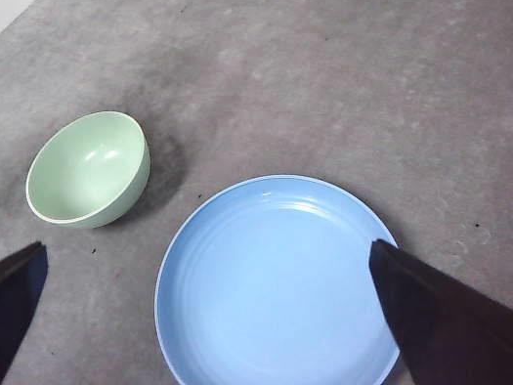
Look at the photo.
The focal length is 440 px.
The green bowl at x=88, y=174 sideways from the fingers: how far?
140 millimeters left
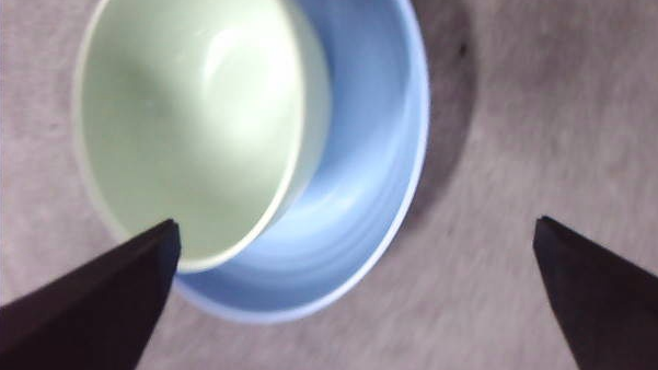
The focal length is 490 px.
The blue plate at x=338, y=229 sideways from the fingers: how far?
9 millimeters left
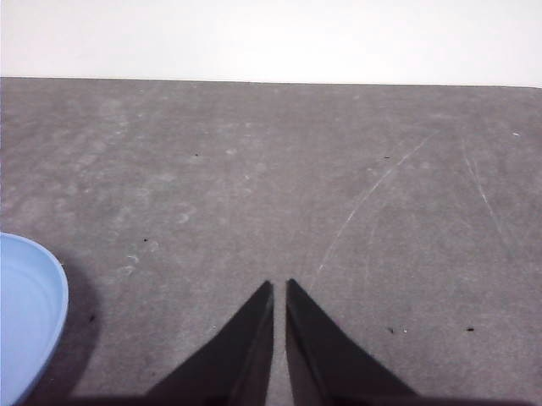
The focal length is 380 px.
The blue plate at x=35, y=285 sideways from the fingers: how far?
169 millimeters left
